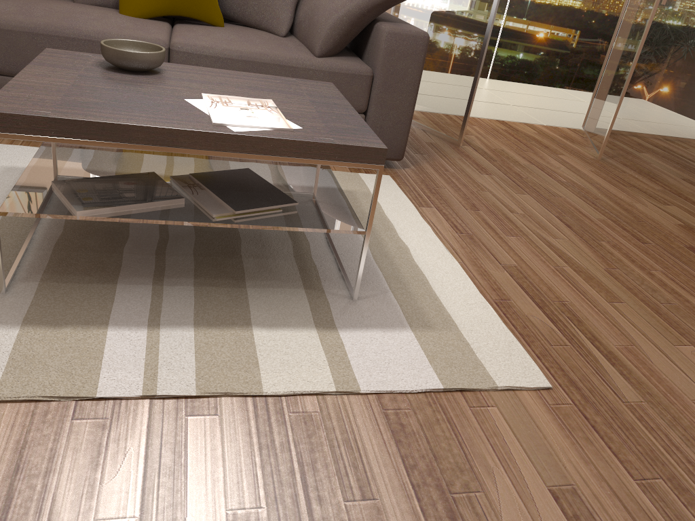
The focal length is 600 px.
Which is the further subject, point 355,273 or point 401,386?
point 355,273

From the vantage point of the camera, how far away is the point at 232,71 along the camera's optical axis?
243 centimetres

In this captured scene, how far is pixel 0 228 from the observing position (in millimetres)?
2119

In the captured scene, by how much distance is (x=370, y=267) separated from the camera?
232 cm

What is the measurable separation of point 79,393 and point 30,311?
398mm

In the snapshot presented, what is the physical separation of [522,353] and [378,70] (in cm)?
179

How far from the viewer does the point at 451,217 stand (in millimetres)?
2943

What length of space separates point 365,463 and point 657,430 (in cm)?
90

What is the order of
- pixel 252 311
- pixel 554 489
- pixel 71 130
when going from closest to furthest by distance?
pixel 554 489
pixel 71 130
pixel 252 311

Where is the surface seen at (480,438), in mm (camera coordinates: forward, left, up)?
(1588, -352, -470)

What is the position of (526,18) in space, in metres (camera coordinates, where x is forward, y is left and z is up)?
(8.09, -2.40, 3.25)

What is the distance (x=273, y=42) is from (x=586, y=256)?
1907 mm

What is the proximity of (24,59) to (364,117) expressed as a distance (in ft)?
5.39

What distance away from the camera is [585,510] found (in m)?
1.43

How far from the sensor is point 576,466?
1555 mm

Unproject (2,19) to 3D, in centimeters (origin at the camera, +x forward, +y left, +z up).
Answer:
(266, 152, 106)

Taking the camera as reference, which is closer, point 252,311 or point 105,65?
point 252,311

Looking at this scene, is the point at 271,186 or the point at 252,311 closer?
the point at 252,311

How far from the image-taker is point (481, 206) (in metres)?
3.15

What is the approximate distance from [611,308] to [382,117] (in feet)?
5.11

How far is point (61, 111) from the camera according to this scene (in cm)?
163

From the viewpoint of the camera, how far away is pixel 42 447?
1331 mm

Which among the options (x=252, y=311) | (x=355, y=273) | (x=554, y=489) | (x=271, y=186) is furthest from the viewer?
(x=355, y=273)
